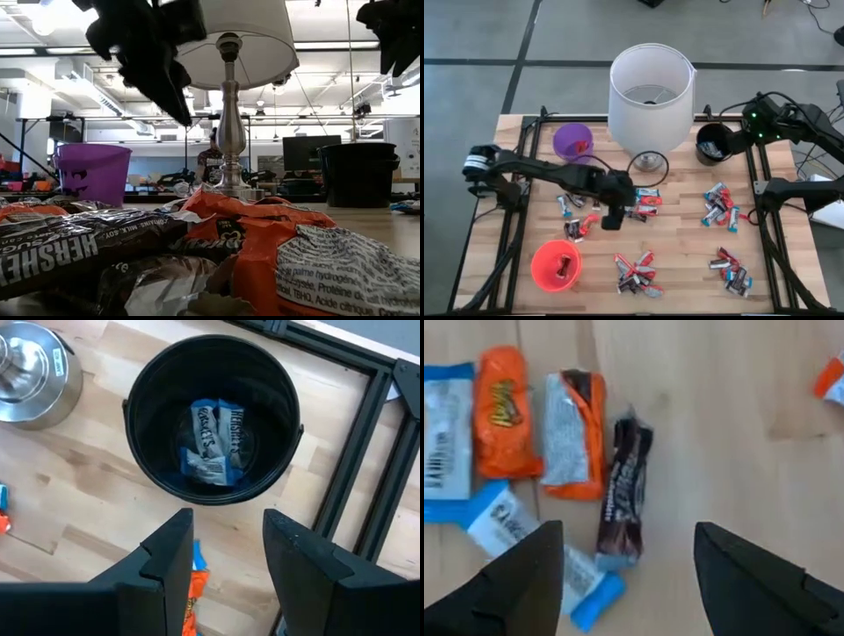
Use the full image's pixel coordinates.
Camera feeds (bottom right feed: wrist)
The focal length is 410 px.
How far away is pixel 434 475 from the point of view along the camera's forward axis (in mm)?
202

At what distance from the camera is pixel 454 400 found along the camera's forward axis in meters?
0.211

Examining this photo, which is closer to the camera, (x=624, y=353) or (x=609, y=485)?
(x=609, y=485)

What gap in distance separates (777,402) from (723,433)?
0.037m

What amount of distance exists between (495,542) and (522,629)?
140mm

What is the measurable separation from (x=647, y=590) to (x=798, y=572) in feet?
0.482

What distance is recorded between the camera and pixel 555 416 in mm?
215

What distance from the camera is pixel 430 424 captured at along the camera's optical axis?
0.686ft

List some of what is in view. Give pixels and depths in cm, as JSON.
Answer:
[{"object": "dark brown bar", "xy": [625, 489], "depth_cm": 20.9}, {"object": "blue-and-white bar", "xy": [580, 577], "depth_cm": 20.4}]

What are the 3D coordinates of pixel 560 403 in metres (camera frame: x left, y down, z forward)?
(0.040, -0.040, 0.215)

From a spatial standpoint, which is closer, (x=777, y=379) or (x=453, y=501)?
(x=453, y=501)

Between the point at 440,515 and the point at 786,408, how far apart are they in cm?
19.9

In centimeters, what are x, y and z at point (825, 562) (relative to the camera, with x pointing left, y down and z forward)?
(-10.1, 4.5, 22.7)

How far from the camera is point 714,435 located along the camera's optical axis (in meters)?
0.234

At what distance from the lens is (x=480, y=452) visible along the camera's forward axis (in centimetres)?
20.9

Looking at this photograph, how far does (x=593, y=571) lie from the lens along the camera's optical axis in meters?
0.206

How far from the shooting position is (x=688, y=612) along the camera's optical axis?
0.218 meters
